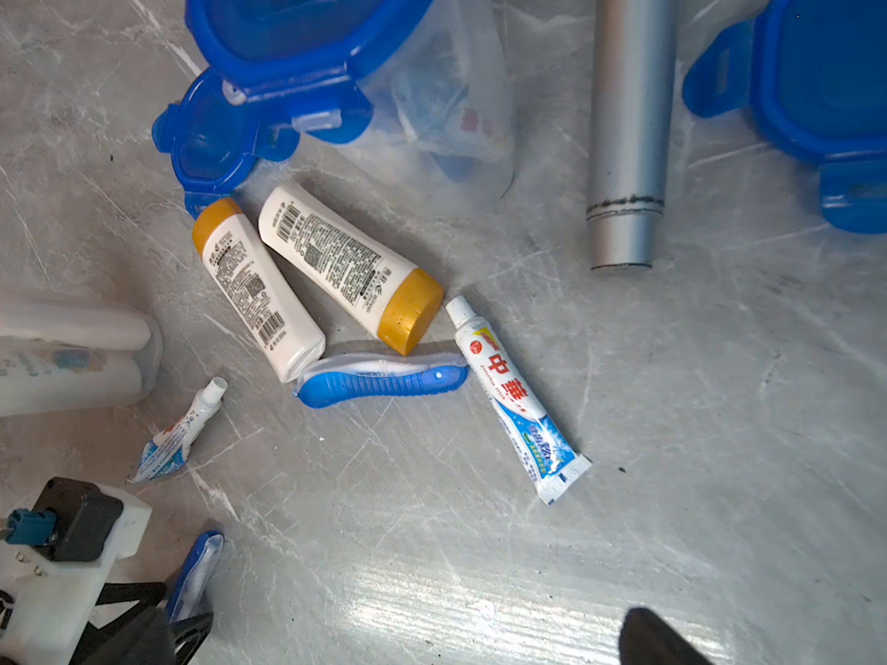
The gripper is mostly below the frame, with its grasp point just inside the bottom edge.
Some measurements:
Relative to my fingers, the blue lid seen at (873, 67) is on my right.
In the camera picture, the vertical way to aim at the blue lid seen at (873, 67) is up.
